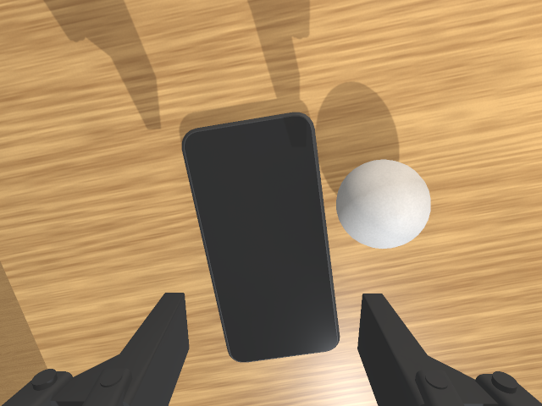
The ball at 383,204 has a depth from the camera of 128mm.
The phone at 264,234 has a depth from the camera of 166mm.
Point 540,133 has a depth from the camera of 161mm.
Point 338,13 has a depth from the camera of 147mm.
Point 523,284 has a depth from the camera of 182mm.
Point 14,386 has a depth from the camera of 1256mm.
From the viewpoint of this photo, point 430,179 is 167mm away.
